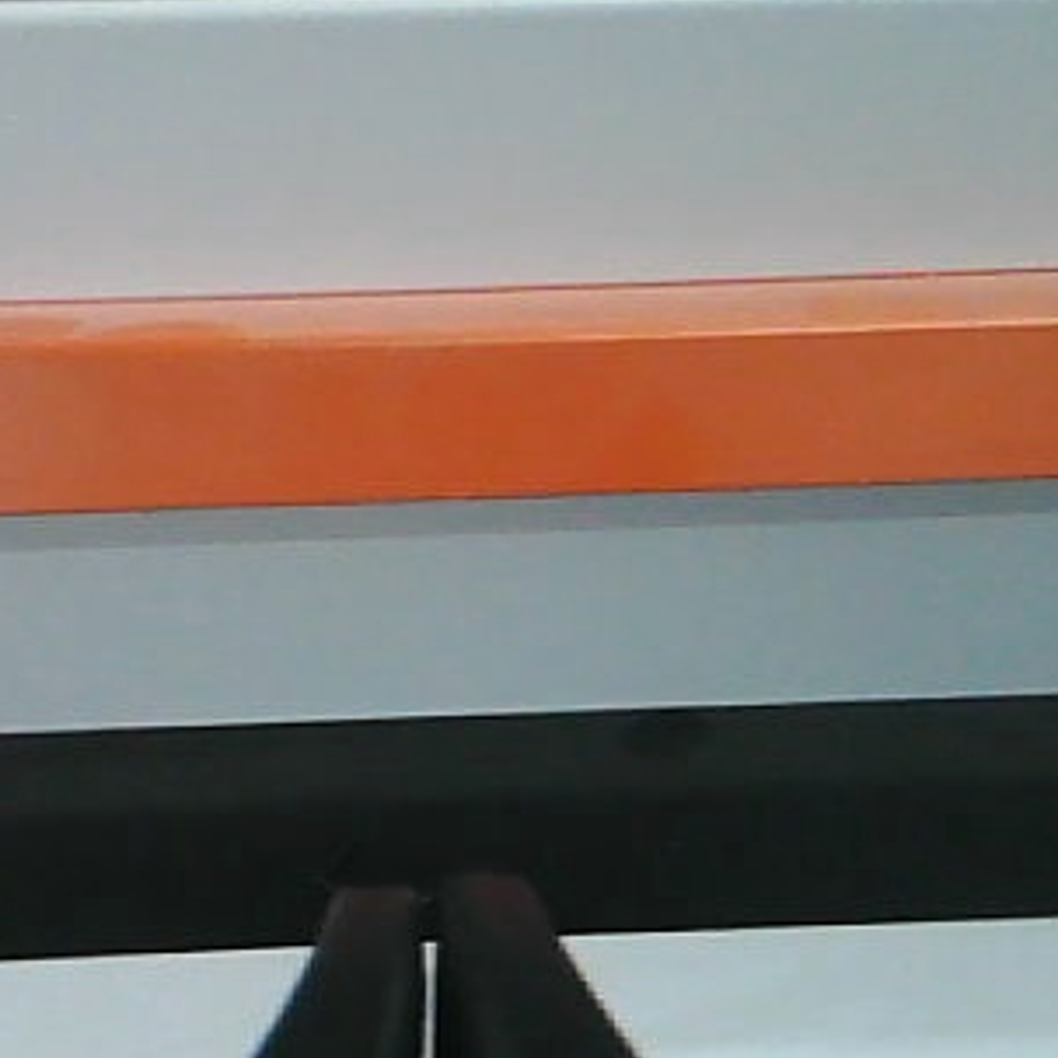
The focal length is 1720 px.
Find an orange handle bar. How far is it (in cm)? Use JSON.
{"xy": [466, 403], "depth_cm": 20.9}
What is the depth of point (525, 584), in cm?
23.3
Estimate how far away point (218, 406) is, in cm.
20.7
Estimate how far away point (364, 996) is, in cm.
9.8
